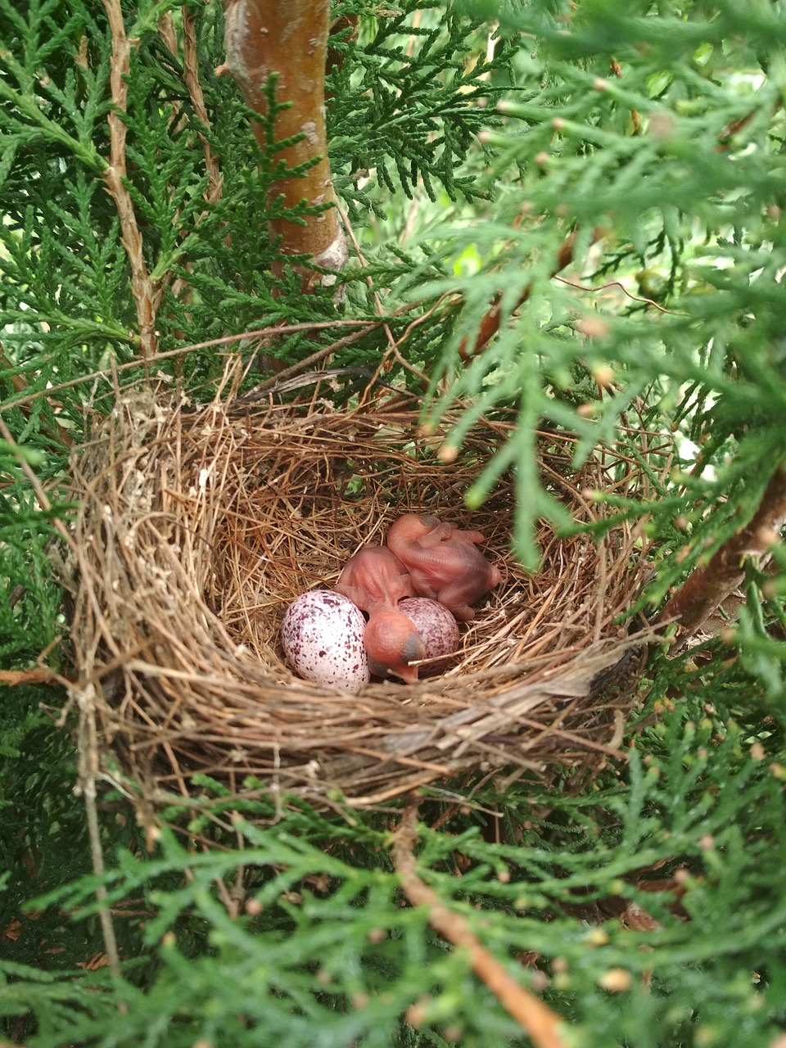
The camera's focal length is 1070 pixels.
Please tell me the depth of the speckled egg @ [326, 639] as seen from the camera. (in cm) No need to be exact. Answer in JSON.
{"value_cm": 19}
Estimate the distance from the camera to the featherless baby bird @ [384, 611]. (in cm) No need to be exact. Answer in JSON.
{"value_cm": 20}
